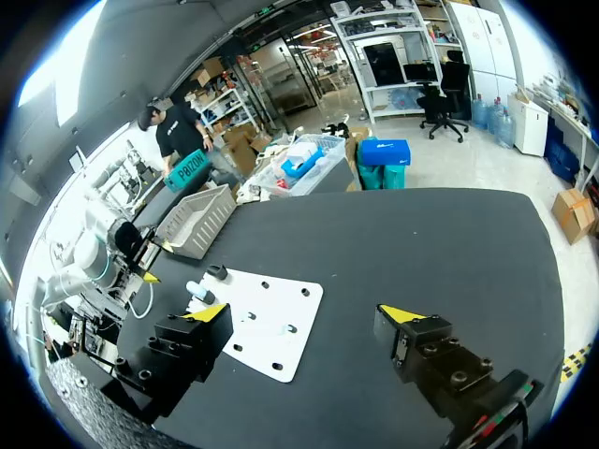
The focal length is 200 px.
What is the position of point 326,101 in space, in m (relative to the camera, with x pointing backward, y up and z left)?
(-3.868, 3.150, -0.529)

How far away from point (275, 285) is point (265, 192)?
729 millimetres

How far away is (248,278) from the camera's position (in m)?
0.366

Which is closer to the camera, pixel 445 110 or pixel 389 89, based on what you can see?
pixel 445 110

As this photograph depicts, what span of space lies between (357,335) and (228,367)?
21.6 cm

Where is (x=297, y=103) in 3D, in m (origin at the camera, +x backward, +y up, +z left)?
(-4.496, 3.570, 0.178)

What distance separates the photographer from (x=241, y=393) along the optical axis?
0.221 m

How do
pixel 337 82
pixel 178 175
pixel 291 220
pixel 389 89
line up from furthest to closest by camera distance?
1. pixel 337 82
2. pixel 389 89
3. pixel 178 175
4. pixel 291 220

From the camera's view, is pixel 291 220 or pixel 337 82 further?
pixel 337 82

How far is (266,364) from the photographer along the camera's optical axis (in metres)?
0.238

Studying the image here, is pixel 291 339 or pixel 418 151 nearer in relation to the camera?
pixel 291 339

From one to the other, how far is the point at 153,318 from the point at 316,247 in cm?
52.5

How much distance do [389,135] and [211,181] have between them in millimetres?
2156

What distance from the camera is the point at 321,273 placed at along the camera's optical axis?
320mm

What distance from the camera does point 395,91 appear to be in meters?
2.091

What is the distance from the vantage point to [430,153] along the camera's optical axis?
5.236 ft

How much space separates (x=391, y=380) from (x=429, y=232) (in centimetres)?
23.3

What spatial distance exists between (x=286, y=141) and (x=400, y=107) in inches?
84.42

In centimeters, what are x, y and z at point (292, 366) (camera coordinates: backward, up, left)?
(-22.5, -17.8, 1.5)

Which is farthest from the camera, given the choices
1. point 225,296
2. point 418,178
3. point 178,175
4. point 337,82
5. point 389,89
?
point 337,82

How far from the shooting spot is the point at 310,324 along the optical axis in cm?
26.0

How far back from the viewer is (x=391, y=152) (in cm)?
107.2

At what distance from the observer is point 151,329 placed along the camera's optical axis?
39.2 centimetres
